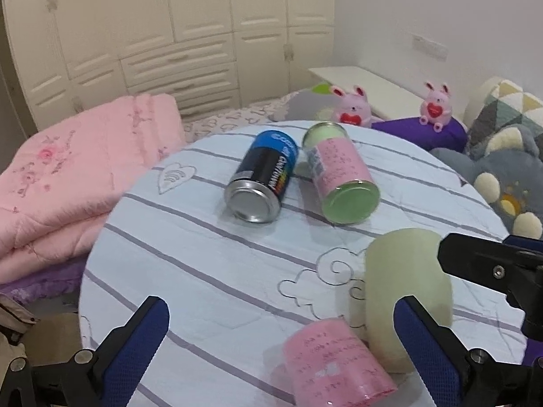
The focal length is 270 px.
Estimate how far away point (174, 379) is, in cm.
18.6
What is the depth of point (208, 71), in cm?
163.3
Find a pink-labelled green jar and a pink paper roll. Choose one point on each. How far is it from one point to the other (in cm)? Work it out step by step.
Pink-labelled green jar: at (340, 172), depth ≈ 27.4 cm
Pink paper roll: at (334, 376), depth ≈ 14.4 cm
Offset in the image plane ≈ 14.6 cm
Depth offset = 27.4 - 14.4 = 13.0 cm
Total distance = sqrt(offset in the image plane^2 + depth offset^2) = sqrt(14.6^2 + 13.0^2) = 19.5 cm
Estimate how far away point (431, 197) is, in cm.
33.0
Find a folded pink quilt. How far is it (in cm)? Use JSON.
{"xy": [60, 190], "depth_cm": 61.8}
